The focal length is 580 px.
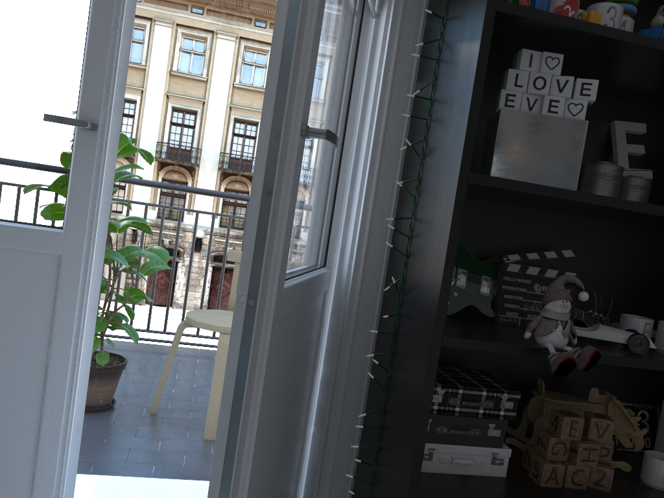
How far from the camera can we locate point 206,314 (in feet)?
8.23

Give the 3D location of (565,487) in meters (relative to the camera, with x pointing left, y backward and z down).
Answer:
(-0.49, -1.21, 0.49)

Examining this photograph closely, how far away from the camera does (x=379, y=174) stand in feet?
4.50

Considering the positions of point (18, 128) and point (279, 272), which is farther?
point (18, 128)

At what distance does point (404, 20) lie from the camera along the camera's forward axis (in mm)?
1352

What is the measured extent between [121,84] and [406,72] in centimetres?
71

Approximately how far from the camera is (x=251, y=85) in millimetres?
23070

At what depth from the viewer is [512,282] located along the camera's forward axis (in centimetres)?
134

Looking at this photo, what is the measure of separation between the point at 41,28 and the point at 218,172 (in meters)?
22.3

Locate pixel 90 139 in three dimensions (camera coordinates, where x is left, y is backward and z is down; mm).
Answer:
(583, -1388, -277)

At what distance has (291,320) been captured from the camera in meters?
1.11

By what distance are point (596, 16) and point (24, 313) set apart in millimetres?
1414

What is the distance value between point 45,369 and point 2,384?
10cm

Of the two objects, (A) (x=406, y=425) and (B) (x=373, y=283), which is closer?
(A) (x=406, y=425)

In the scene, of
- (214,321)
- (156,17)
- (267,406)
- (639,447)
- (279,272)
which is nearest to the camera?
(279,272)

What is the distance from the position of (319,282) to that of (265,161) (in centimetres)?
46

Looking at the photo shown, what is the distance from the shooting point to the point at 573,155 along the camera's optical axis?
3.61 feet

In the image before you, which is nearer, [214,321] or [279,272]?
[279,272]

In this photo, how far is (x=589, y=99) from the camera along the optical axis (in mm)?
1099

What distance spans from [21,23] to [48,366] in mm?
820

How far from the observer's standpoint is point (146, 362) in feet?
10.3

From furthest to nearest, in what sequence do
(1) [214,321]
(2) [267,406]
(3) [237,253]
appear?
(3) [237,253] > (1) [214,321] > (2) [267,406]

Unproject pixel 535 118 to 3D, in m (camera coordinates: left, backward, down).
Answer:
(-0.39, -1.10, -0.26)
